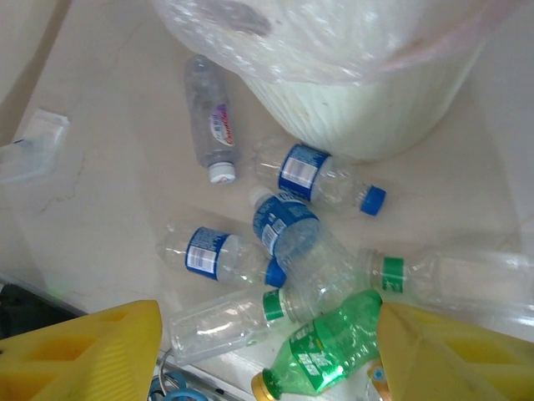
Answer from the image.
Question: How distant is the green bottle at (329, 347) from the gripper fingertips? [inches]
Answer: Approximately 9.3 inches

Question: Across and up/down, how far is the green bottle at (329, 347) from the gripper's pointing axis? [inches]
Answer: Right: 2.2 inches, down: 7.2 inches

